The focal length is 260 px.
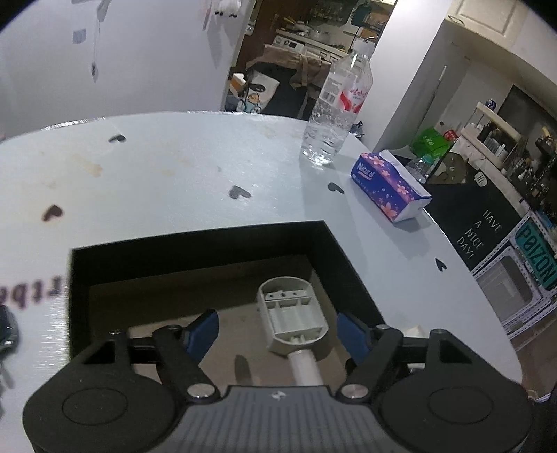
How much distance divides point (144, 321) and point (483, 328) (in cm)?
43.9

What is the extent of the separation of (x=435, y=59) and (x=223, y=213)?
67.55 inches

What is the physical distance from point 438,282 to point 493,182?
118.4cm

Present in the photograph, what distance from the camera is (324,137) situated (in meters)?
0.380

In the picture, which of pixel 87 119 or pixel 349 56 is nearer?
pixel 349 56

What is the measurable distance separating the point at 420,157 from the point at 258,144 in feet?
4.674

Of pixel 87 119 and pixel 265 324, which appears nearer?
pixel 265 324

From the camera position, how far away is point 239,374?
179 mm

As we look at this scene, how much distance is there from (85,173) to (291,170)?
294mm

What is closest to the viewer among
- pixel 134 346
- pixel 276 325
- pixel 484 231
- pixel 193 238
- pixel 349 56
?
pixel 134 346

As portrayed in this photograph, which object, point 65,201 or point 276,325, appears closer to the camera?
point 276,325

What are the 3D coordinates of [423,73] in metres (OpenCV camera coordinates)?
(0.887, -1.105, 1.113)

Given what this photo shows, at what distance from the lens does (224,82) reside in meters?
0.935

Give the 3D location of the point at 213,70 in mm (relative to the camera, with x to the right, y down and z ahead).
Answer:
(-271, -773, 865)

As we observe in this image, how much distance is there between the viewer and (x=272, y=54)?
853 mm

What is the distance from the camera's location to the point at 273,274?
0.766ft

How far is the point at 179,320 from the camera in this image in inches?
7.44

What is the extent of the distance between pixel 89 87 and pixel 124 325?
105.2cm

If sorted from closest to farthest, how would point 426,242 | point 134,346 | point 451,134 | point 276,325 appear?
1. point 134,346
2. point 276,325
3. point 426,242
4. point 451,134

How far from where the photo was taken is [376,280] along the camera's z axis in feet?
0.939

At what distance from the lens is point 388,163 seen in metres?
0.379

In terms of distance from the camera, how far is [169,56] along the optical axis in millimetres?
727

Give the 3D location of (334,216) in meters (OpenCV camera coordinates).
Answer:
(0.073, -0.050, 0.334)
